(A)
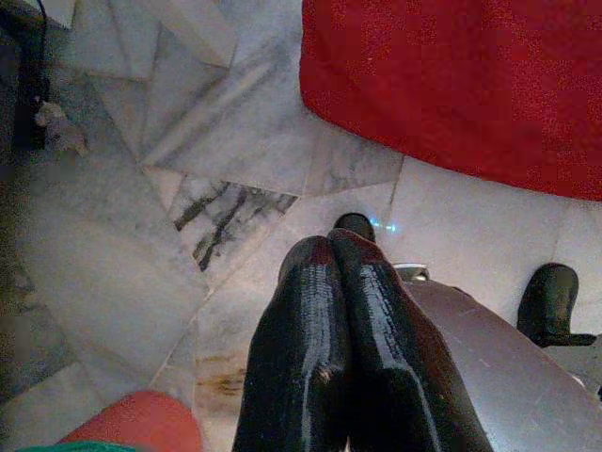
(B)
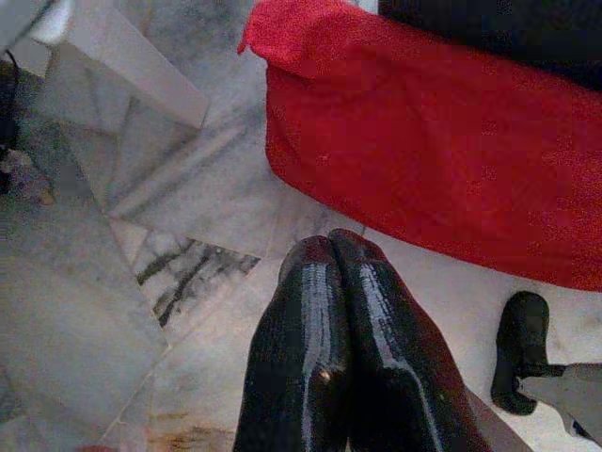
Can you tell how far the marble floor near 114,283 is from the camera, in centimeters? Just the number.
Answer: 65.7
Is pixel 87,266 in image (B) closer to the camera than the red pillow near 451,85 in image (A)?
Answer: no
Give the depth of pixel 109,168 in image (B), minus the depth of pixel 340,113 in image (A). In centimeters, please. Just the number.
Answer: 11.5
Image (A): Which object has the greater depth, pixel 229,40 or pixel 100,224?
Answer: pixel 100,224
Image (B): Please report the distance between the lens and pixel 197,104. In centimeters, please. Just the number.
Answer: 58.9
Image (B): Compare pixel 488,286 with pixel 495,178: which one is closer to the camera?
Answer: pixel 495,178
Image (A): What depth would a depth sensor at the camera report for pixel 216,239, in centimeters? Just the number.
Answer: 65.1
